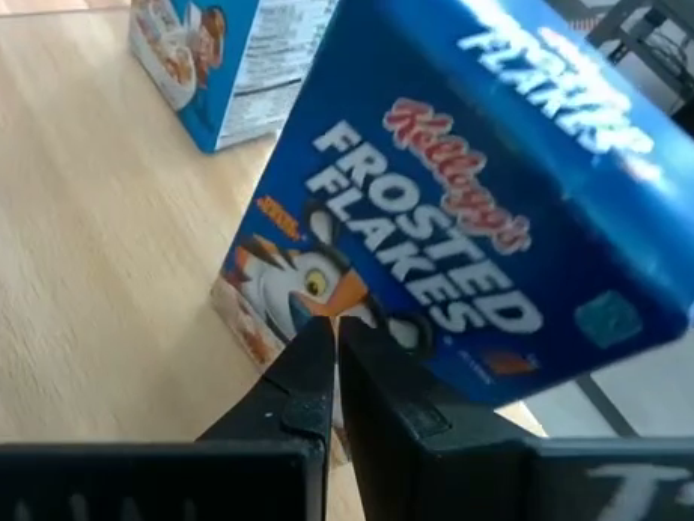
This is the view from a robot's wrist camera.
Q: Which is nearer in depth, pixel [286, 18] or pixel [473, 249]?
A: pixel [473, 249]
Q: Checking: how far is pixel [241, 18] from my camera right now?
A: 15.3 centimetres
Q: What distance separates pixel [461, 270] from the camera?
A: 8.5 centimetres
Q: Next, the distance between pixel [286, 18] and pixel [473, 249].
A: 11.7 centimetres
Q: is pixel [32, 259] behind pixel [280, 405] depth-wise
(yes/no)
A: yes
